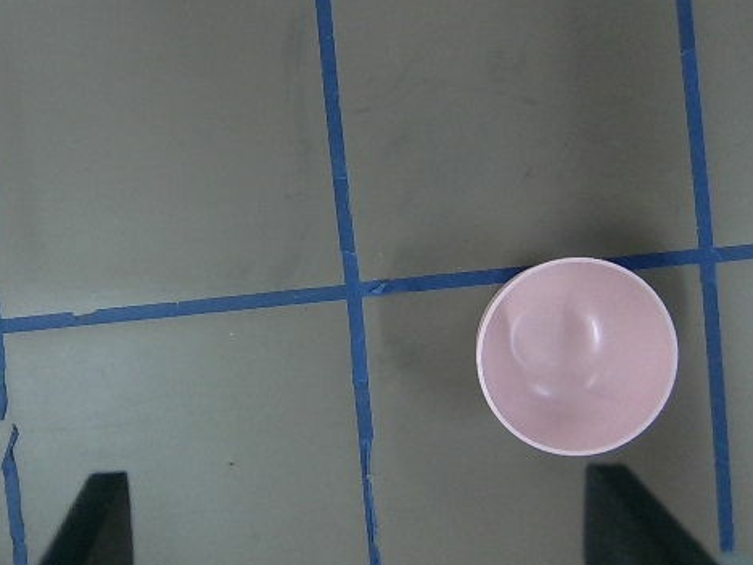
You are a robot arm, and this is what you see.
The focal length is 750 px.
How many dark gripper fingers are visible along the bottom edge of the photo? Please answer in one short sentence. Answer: Two dark gripper fingers are visible.
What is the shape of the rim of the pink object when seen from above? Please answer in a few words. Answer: Round, like a circle
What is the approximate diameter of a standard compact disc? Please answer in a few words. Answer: About 12 centimetres
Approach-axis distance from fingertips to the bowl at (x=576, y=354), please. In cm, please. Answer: 33.1 centimetres
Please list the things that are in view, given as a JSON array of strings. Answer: ["pink bowl", "blue lines of tape", "grey surface", "dark gripper fingers"]
